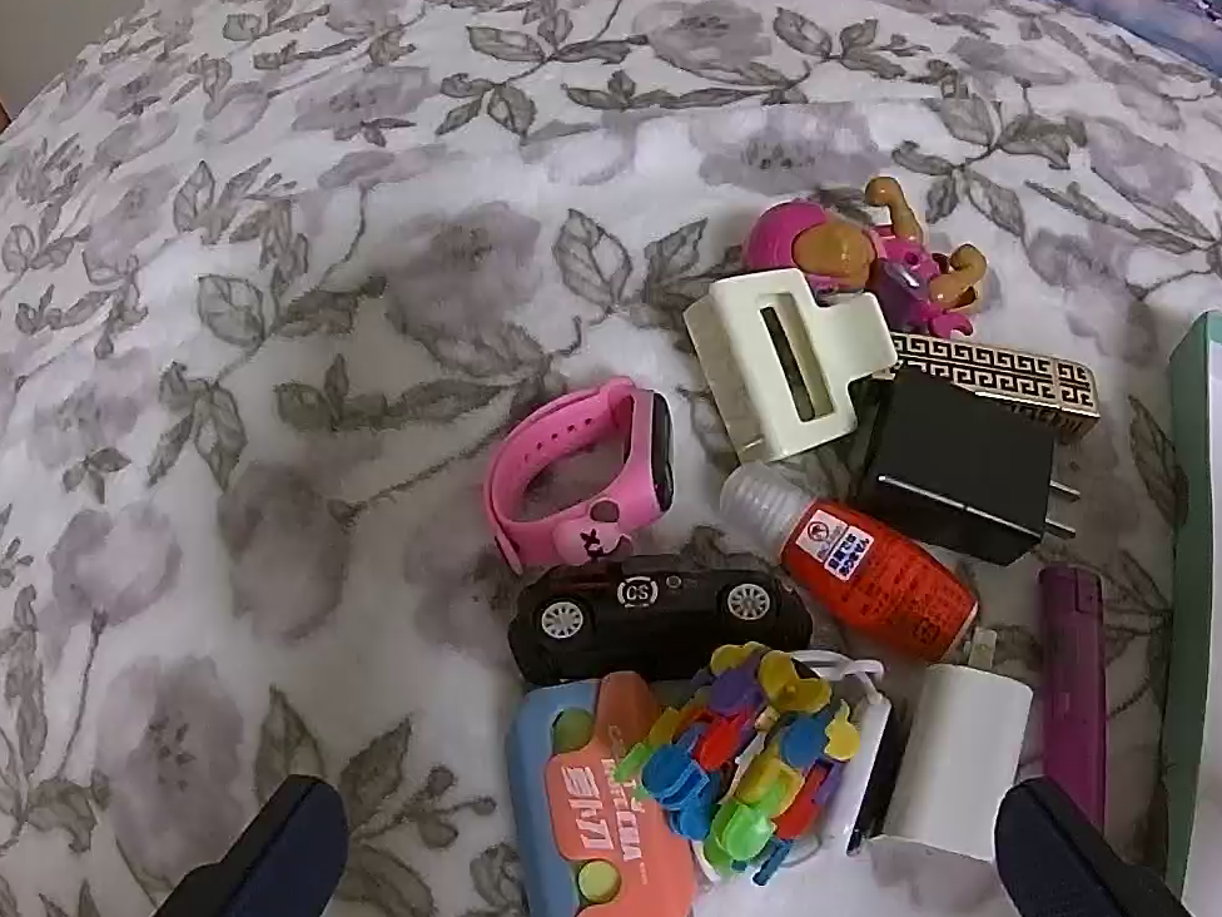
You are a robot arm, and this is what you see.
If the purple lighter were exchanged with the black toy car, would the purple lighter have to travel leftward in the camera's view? yes
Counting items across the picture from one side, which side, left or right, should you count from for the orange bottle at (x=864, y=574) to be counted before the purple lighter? left
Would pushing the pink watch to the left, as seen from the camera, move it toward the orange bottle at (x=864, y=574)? no
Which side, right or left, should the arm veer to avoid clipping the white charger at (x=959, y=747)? left
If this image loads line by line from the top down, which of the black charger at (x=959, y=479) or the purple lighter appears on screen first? the black charger
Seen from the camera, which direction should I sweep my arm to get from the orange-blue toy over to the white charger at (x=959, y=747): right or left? right
